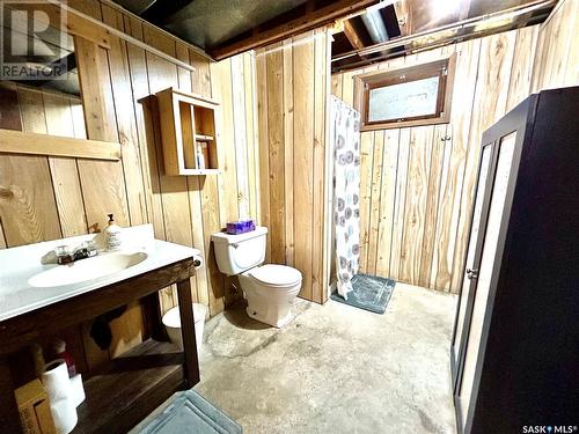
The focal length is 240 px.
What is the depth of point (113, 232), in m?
1.30
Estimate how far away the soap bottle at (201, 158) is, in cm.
170.4
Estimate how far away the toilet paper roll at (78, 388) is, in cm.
115.3
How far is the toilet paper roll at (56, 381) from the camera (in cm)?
103.8
